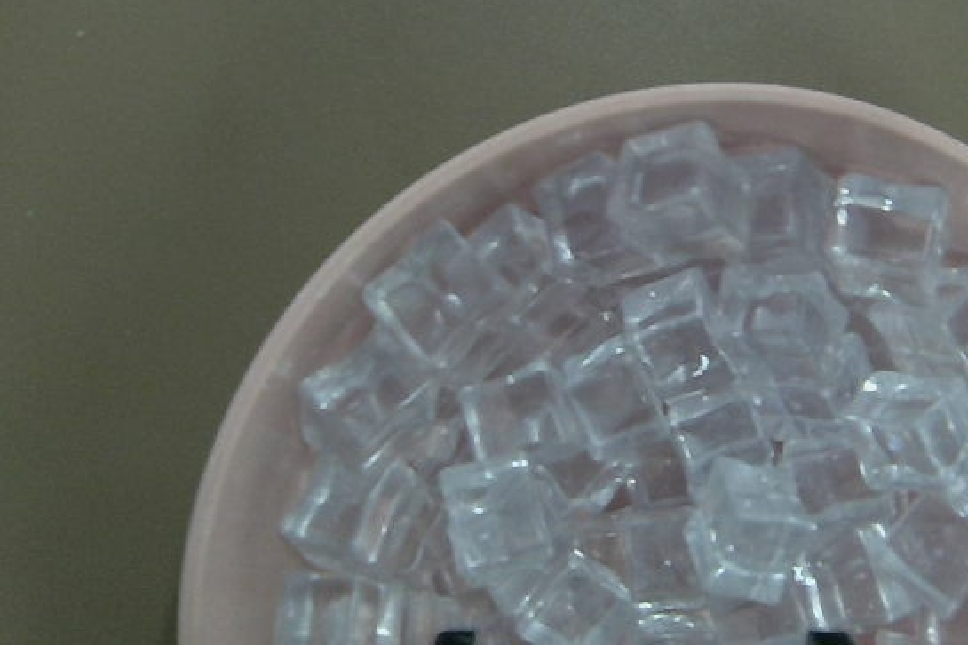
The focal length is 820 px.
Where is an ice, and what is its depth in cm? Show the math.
Pixel: (677, 201)
Opposite edges: (608, 204), (745, 184)
Size in the image = sqrt((745 - 608)^2 + (204 - 184)^2) = 138 px
Actual size ≈ 3.0 cm
Distance = focal length * actual size / size in the image = 820 * 3.0 / 138 = 17.8 cm
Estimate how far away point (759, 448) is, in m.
0.202
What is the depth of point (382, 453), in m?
0.178
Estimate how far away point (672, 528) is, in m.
0.208
